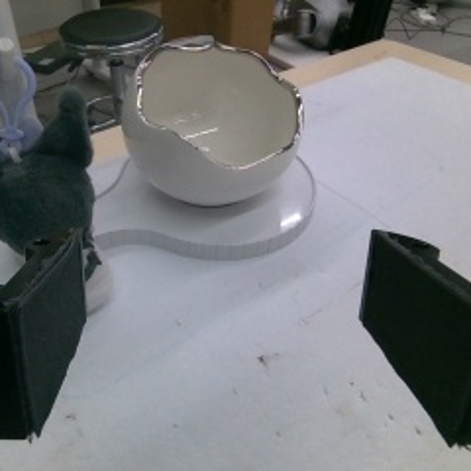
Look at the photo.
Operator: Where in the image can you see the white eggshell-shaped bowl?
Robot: (212, 126)
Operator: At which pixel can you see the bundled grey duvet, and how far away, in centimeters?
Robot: I can't see the bundled grey duvet here.
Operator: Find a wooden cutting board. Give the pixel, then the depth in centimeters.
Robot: I can't answer that: there isn't a wooden cutting board in the photo.
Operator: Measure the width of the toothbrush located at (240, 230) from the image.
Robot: I don't see any toothbrush in this image.
